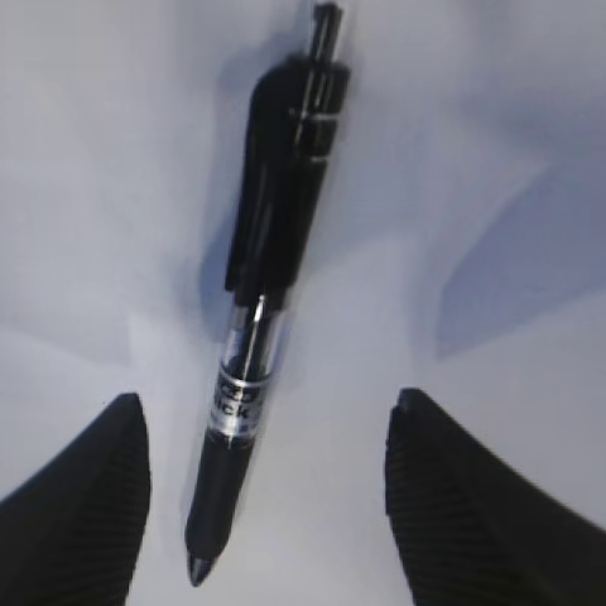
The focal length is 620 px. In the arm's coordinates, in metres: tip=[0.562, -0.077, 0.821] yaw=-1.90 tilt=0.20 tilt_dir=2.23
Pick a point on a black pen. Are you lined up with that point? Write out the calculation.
Black pen: at (265, 292)
Where the gripper would land: (268, 363)
Error right in the image ≈ -0.001 m
Error up in the image ≈ 0.018 m
Image right, in the arm's axes = (cos(yaw), sin(yaw)) = (cos(-1.90), sin(-1.90)) = (-0.323, -0.946)
Image up, in the arm's axes = (-sin(yaw), cos(yaw)) = (0.946, -0.323)
Move = error right × image right + error up × image up = -0.001 × (-0.323, -0.946) + 0.018 × (0.946, -0.323) = (0.017, -0.005) m
Target = tip + move = (0.562, -0.077) + (0.017, -0.005) = (0.579, -0.082) m
Distance to move = √(0.017² + (-0.005)²) = 0.018 m
Lined up (within 0.02 m)? 0.018 < 0.02, so yes
